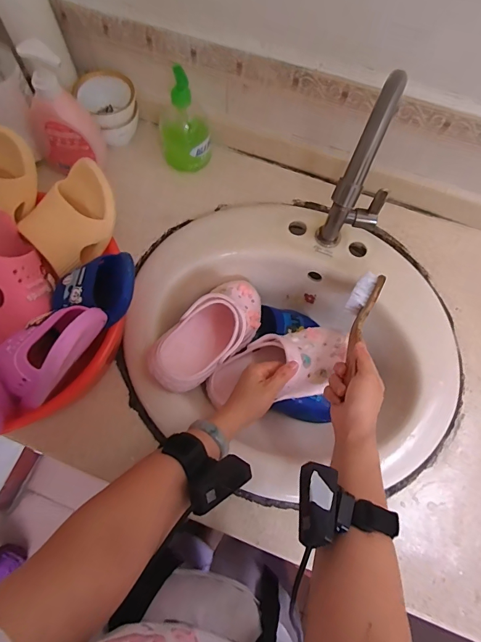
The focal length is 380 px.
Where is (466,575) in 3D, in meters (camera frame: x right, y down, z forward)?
(0.281, 0.316, 0.474)

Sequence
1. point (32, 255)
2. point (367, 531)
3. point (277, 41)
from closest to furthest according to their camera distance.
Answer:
1. point (367, 531)
2. point (32, 255)
3. point (277, 41)

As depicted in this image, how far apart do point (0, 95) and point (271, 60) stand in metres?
0.405

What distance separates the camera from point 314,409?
597 millimetres

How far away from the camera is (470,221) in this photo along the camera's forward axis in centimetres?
65.3

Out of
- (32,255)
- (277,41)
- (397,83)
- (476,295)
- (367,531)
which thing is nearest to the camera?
(397,83)

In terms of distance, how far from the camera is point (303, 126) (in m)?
0.616

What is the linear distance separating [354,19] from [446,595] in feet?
2.376

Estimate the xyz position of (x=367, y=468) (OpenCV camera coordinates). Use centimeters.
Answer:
(13.4, 15.5, 40.0)

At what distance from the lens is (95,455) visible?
514 mm

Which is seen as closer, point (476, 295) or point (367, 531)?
point (367, 531)

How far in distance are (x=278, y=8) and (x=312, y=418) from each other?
22.63 inches

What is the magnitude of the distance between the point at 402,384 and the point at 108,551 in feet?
1.426

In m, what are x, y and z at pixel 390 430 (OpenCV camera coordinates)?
(0.212, 0.155, 0.538)

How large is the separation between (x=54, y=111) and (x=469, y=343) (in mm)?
715

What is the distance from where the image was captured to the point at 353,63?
0.522 m

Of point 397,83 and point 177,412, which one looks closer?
point 397,83

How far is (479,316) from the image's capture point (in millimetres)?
598

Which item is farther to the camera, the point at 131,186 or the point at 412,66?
the point at 131,186

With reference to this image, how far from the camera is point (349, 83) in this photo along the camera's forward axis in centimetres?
54.4

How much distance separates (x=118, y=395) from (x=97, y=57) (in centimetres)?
57.7

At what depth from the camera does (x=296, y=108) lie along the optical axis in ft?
1.964

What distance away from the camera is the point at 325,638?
0.297 metres
